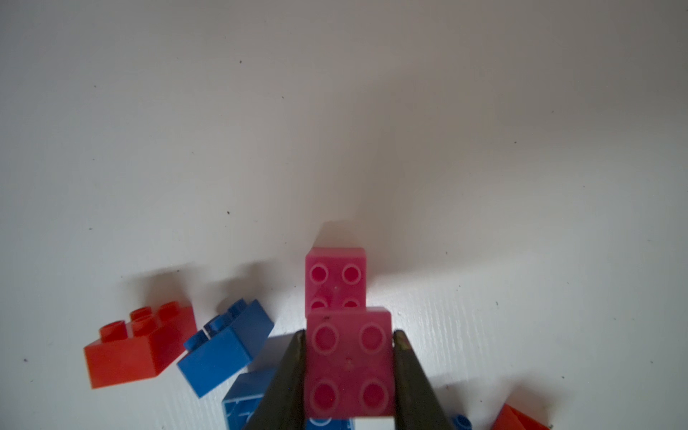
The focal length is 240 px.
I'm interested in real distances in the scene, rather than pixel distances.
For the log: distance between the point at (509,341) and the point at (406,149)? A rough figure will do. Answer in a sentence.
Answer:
The segment joining the point at (509,341) and the point at (406,149) has a length of 5 inches.
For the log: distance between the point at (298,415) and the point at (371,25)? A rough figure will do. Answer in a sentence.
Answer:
The segment joining the point at (298,415) and the point at (371,25) has a length of 7 inches.
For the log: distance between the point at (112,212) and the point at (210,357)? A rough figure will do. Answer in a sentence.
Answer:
The segment joining the point at (112,212) and the point at (210,357) has a length of 4 inches.
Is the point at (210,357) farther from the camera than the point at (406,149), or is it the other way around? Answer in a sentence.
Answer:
Comparing how far the point at (210,357) and the point at (406,149) are from the camera, the farther is the point at (406,149).
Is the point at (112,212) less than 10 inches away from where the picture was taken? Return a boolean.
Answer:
True
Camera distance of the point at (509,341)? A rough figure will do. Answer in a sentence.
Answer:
The distance between the lens and the point at (509,341) is 6 inches.
